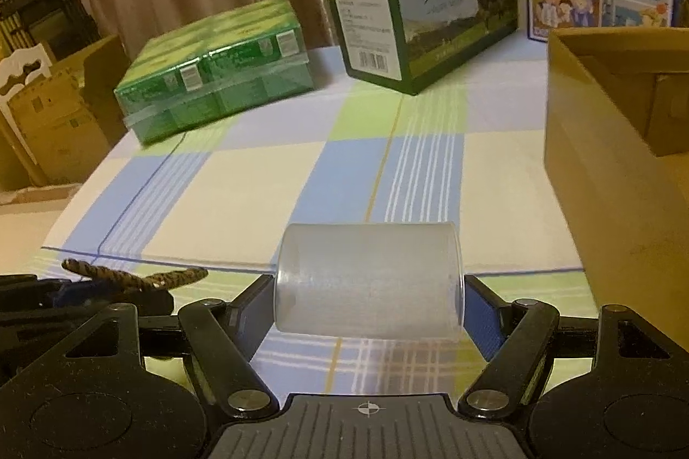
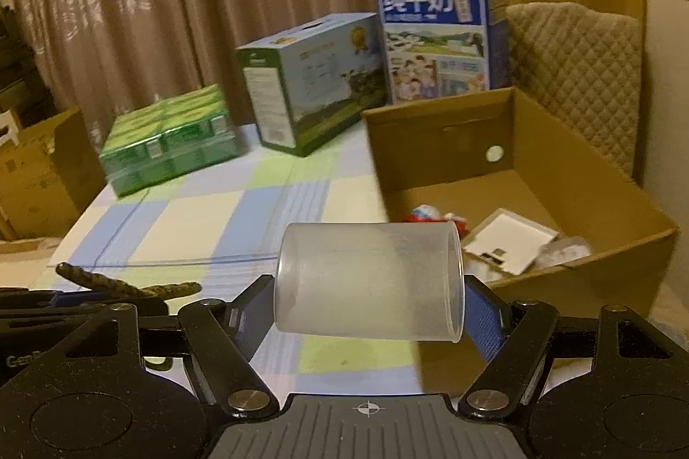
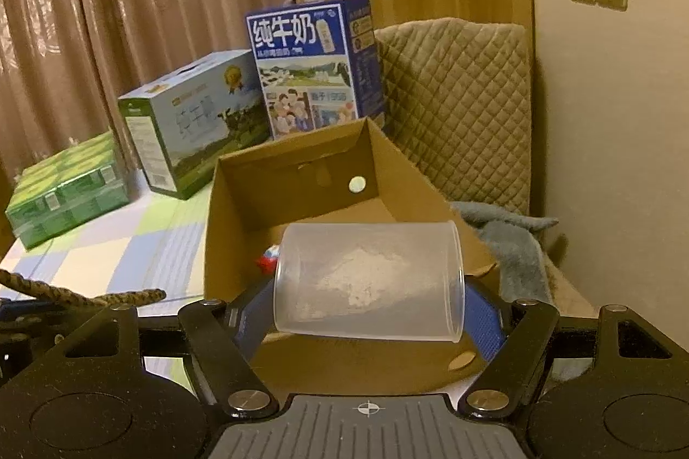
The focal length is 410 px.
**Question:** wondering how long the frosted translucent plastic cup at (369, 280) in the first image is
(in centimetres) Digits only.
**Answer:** 6.3

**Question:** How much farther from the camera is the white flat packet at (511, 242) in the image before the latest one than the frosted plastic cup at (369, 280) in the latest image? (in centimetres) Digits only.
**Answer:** 31.8

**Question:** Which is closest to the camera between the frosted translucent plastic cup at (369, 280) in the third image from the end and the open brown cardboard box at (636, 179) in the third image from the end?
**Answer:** frosted translucent plastic cup

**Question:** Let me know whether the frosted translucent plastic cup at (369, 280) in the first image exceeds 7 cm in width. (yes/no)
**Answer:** No.

